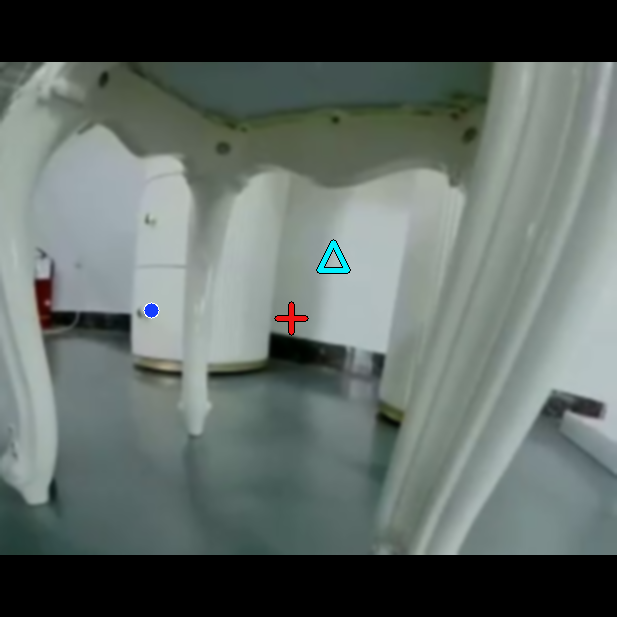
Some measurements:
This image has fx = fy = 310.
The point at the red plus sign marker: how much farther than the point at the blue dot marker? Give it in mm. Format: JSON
{"estimate_mm": 403}
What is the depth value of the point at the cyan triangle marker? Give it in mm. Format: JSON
{"estimate_mm": 1142}
